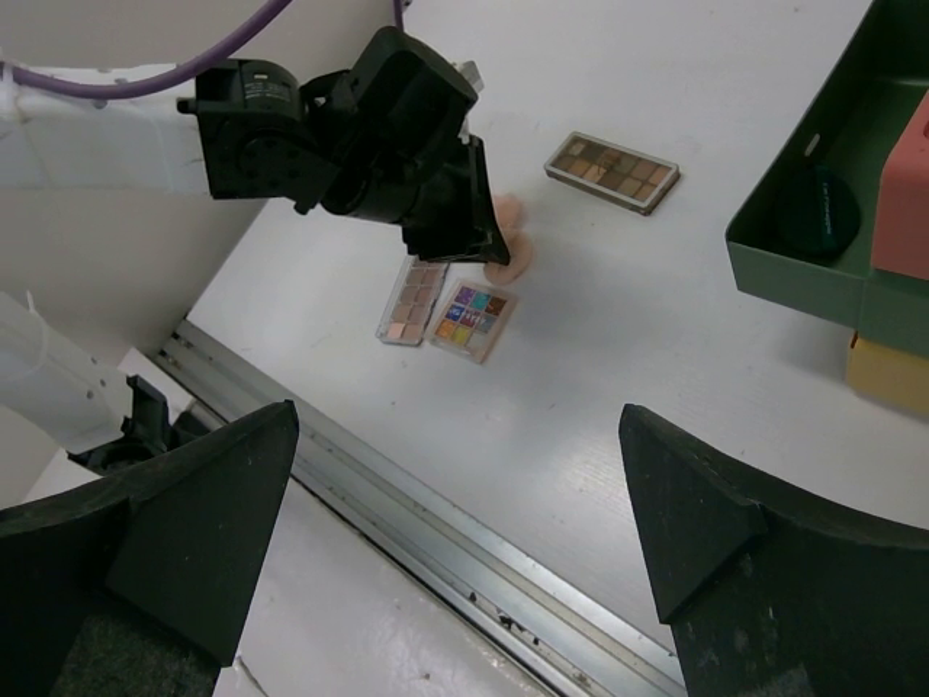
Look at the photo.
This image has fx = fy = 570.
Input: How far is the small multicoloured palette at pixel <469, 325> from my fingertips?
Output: The gap is 39.1 cm.
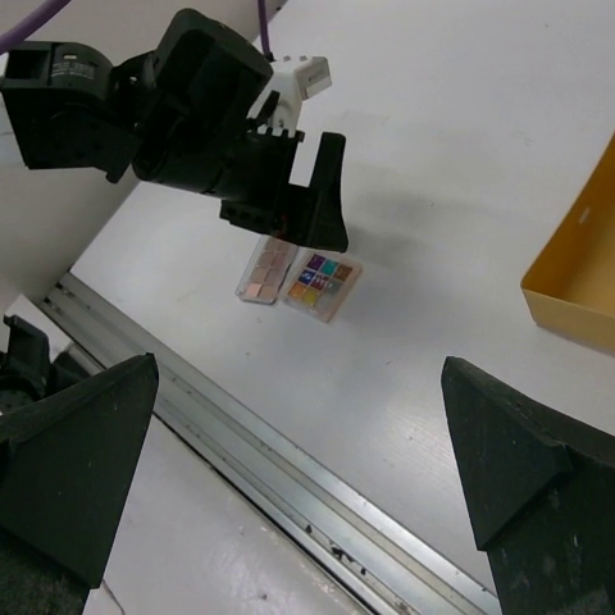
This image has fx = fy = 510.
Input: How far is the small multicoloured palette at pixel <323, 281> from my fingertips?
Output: The gap is 39.4 cm.
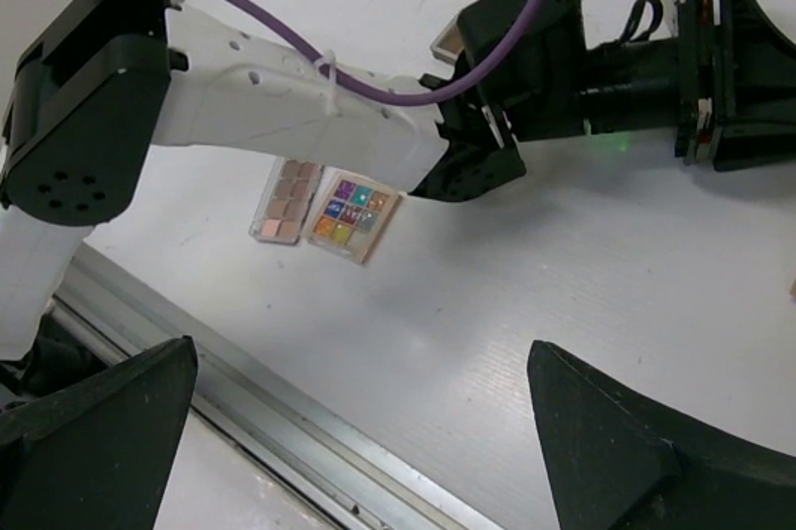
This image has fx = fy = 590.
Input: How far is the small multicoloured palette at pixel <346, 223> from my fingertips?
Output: The gap is 37.4 cm.
